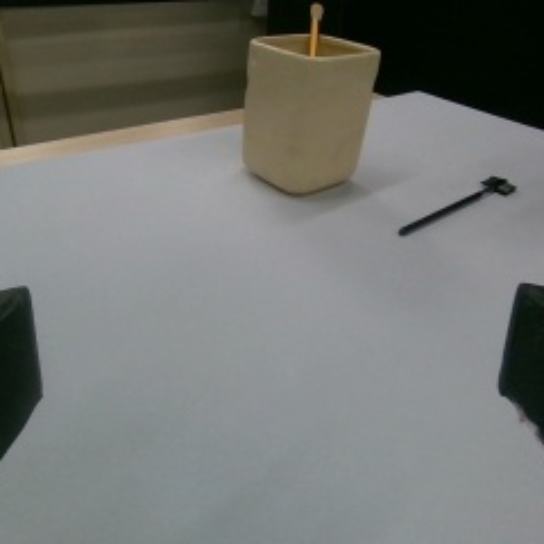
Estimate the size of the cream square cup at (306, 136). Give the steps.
Physical size ~ 10.5 cm
Edges: (301, 194), (314, 57)
Apparent size = sqrt((314 - 301)**2 + (194 - 57)**2) = 138 px
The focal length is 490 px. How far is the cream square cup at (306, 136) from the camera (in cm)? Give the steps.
Distance = focal length * physical size / apparent size = 490 * 10.5 / 138 = 37.3 cm
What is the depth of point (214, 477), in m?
0.198
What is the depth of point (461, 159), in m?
0.496
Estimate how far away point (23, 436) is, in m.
0.209
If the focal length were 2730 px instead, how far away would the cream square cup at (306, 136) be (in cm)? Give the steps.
Distance = focal length * physical size / apparent size = 2730 * 10.5 / 138 = 207.7 cm
